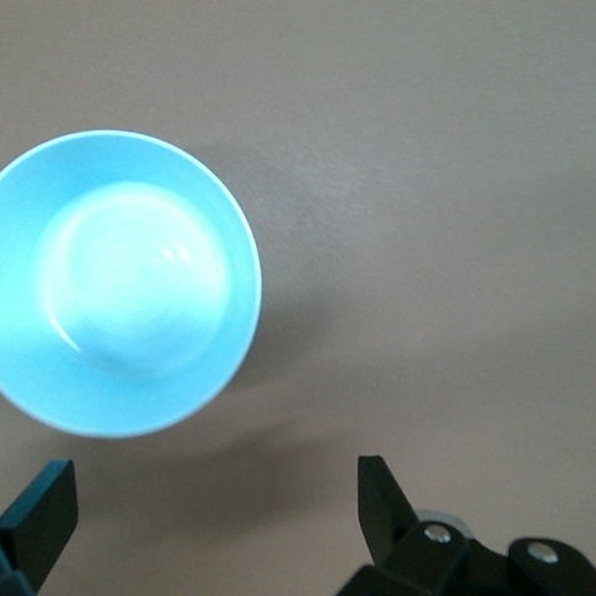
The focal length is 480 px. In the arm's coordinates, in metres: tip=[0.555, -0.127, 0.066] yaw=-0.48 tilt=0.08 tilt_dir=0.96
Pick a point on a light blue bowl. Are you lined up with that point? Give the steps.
Light blue bowl: at (107, 270)
Spot straight below the gripper: (225, 413)
Error right in the picture ≈ -0.056 m
Error up in the picture ≈ 0.073 m
Picture right, in the arm's axes = (cos(yaw), sin(yaw)) = (cos(-0.48), sin(-0.48)) = (0.887, -0.462)
Picture up, in the arm's axes = (-sin(yaw), cos(yaw)) = (0.462, 0.887)
Move = error right · picture right + error up · picture up = -0.056 · (0.887, -0.462) + 0.073 · (0.462, 0.887) = (-0.016, 0.091) m
Target = tip + move = (0.555, -0.127) + (-0.016, 0.091) = (0.539, -0.036) m
Distance to move = √((-0.016)² + 0.091²) = 0.092 m
Lined up (within 0.02 m)? 0.092 ≥ 0.02, so no
